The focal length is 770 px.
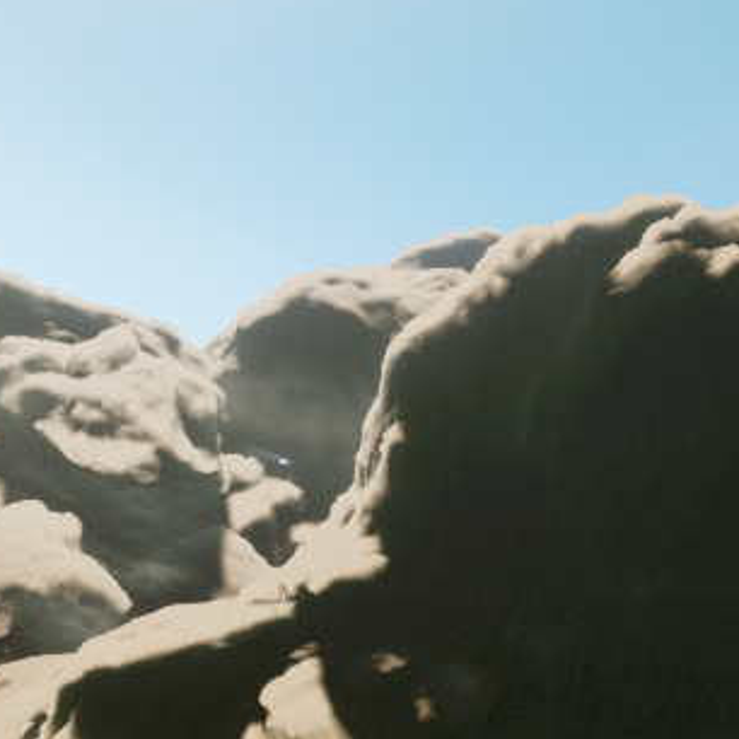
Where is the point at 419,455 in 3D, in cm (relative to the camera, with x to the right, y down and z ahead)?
(206, 371, 3495)

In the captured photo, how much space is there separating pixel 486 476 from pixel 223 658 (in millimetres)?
13402

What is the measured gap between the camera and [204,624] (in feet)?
106

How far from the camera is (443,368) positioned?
1402 inches

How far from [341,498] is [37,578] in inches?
1244

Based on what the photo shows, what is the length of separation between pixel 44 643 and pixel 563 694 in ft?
157

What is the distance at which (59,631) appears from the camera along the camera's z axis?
219ft

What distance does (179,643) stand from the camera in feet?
104

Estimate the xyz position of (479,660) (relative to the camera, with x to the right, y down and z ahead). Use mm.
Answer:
(4362, 11865, 33174)

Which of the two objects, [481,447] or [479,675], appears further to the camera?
[481,447]

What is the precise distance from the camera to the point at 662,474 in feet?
104

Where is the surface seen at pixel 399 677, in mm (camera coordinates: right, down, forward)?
(1021, 11797, 30953)

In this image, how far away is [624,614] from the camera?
33.8 meters

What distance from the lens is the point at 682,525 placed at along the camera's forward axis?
32080 mm

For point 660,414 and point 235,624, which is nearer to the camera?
point 660,414

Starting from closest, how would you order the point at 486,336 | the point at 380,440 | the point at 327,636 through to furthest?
1. the point at 327,636
2. the point at 486,336
3. the point at 380,440

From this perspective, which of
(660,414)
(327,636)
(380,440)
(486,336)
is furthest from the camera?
(380,440)

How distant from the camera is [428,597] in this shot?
1323 inches

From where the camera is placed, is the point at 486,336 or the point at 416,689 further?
the point at 486,336

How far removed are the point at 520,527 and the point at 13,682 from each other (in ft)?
118

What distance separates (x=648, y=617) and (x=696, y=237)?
15524 mm

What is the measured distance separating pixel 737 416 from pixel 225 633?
22076 millimetres

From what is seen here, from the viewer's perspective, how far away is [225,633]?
32.8 m
